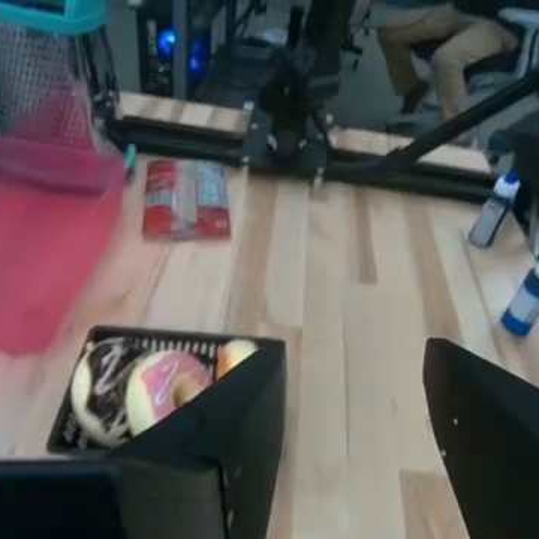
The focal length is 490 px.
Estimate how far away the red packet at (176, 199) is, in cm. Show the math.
Physical size ≈ 10.1 cm
Edges: (145, 199), (226, 199)
Apparent size = 226 − 145 = 81 px
Distance = focal length × physical size ÷ apparent size = 490 × 10.1 ÷ 81 = 61.1 cm
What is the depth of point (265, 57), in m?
3.097
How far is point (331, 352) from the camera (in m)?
0.493
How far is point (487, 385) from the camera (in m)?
0.080
